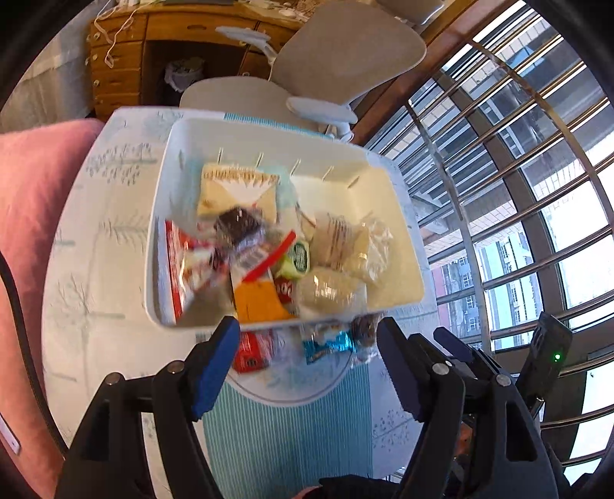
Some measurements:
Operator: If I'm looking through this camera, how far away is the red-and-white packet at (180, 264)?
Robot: ~0.188 m.
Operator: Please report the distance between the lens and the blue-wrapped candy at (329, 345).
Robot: ~0.276 m.
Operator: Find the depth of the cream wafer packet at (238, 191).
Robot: ~0.284 m.
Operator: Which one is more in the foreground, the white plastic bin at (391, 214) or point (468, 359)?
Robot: Point (468, 359).
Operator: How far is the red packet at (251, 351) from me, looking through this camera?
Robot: ~0.228 m.
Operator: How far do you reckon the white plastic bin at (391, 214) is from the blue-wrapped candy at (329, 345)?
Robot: ~0.209 m.
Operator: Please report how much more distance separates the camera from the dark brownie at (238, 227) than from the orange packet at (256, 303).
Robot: ~0.034 m.
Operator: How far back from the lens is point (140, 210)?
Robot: ~0.250 m.
